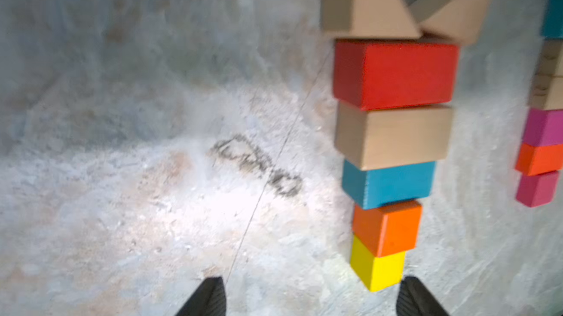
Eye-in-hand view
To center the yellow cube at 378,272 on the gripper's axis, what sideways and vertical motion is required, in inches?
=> 1.7 in right / 2.7 in down
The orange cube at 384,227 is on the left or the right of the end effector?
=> right
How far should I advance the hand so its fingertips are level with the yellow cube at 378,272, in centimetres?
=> 5.9 cm
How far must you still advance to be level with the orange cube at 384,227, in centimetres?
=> 5.9 cm
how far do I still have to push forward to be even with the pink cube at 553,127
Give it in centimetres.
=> 14.4 cm
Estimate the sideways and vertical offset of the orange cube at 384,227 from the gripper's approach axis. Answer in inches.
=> 1.7 in right / 1.3 in down
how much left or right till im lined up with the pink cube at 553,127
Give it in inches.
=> 7.7 in right
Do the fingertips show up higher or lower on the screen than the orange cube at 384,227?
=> lower
